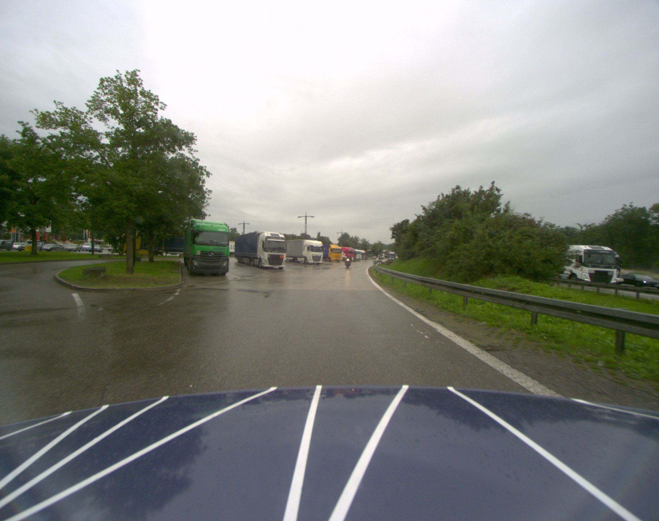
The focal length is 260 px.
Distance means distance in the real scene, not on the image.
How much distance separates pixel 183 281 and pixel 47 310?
6355 mm

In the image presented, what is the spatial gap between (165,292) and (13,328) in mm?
5246

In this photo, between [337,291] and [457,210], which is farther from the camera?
[457,210]

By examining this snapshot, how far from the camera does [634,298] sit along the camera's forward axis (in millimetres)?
14043

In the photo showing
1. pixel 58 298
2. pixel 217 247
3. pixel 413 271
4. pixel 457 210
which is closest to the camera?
pixel 58 298

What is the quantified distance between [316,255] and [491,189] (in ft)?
95.0

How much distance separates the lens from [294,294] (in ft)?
34.8

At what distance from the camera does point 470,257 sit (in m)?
10.9

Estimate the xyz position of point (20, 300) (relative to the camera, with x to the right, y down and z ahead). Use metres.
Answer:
(-10.65, 1.38, 8.38)

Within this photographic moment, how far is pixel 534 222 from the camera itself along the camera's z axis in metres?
11.6

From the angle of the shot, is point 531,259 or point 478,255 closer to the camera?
point 531,259

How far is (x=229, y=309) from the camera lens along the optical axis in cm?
773

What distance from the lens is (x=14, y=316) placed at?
6.60 m

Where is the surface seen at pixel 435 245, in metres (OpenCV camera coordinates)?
(6.27, -0.89, 15.52)

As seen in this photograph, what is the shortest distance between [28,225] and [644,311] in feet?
160

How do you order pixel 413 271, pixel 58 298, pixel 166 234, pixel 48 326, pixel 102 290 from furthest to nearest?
1. pixel 166 234
2. pixel 413 271
3. pixel 102 290
4. pixel 58 298
5. pixel 48 326

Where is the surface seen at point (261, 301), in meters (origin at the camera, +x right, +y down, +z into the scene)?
(-2.44, 1.46, 8.99)

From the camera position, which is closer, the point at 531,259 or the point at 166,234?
the point at 531,259

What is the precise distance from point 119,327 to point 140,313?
4.62ft

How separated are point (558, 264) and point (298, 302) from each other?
976 centimetres

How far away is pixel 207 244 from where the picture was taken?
16606 mm

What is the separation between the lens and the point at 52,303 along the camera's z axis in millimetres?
8134

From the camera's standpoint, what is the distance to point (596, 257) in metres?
25.6
